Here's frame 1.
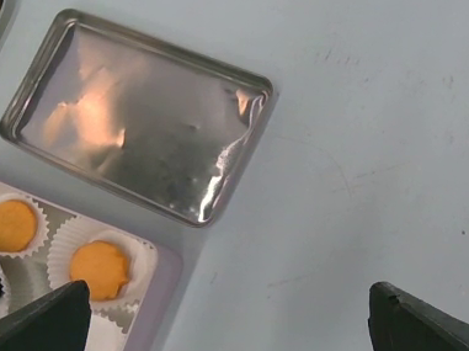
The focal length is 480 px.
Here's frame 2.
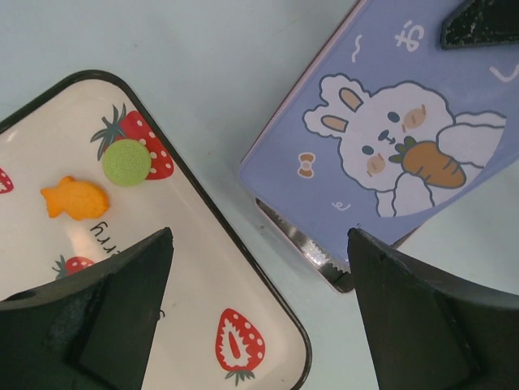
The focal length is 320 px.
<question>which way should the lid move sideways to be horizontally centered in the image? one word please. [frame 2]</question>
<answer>Left</answer>
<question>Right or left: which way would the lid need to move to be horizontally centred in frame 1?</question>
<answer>Right</answer>
